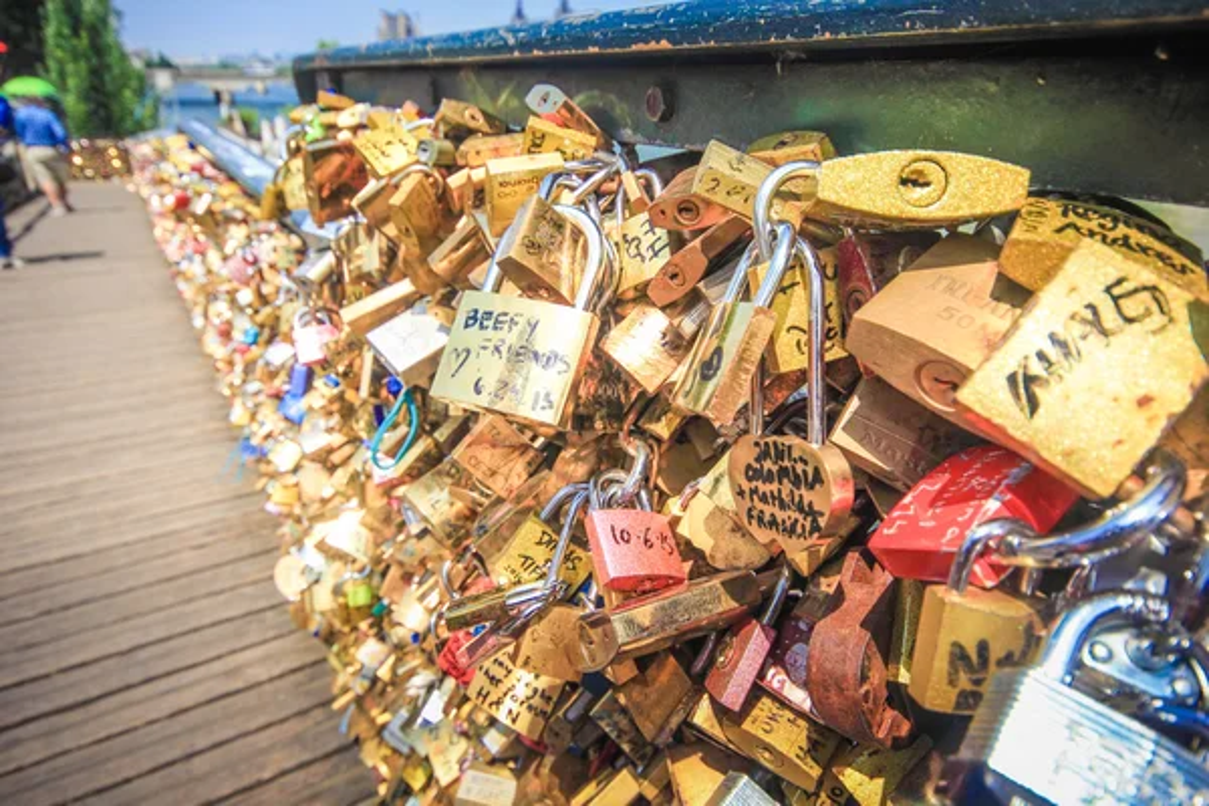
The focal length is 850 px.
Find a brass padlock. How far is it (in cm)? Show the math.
Location: (915, 190)
Edges: (782, 168), (1026, 186)
Apparent size = √((1026 - 782)² + (186 - 168)²) = 245 px
Physical size ≈ 5.5 cm
Distance = focal length · physical size / apparent size = 850 · 5.5 / 245 = 19.1 cm
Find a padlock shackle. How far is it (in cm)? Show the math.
Location: (815, 343)
Edges: (804, 238), (819, 444)
Apparent size = √((819 - 804)² + (444 - 238)²) = 207 px
Physical size ≈ 5.1 cm
Distance = focal length · physical size / apparent size = 850 · 5.1 / 207 = 20.9 cm
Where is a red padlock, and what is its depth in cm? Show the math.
Location: (966, 508)
Edges: (873, 555), (1050, 476)
Apparent size = √((1050 - 873)² + (555 - 476)²) = 194 px
Physical size ≈ 4.1 cm
Distance = focal length · physical size / apparent size = 850 · 4.1 / 194 = 18.0 cm
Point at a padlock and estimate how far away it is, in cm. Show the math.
Location: (796, 466)
Edges: (788, 551), (813, 252)
Apparent size = √((813 - 788)² + (551 - 252)²) = 300 px
Physical size ≈ 6.9 cm
Distance = focal length · physical size / apparent size = 850 · 6.9 / 300 = 19.6 cm
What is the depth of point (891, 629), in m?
0.215
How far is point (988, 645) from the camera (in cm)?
16.7
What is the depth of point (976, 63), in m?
0.219
